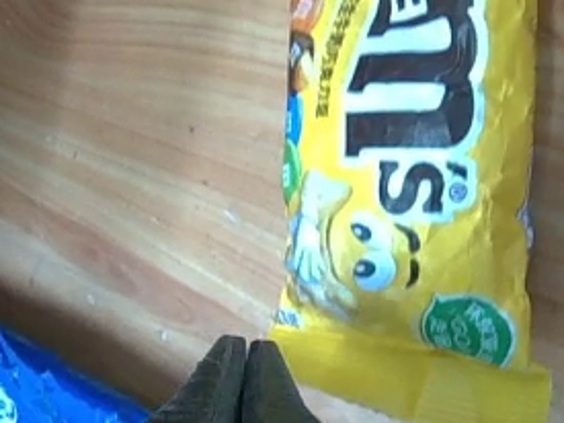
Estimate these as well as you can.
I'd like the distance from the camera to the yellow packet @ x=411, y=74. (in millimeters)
Close to 136mm.

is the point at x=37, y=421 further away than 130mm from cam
yes

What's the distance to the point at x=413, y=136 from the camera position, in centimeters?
I'd say 13.5cm.

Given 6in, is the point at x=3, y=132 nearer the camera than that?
no

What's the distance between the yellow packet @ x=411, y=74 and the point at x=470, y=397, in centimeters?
About 5.6cm apart.

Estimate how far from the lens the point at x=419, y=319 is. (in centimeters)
The point at x=419, y=319 sits about 13.8cm away.

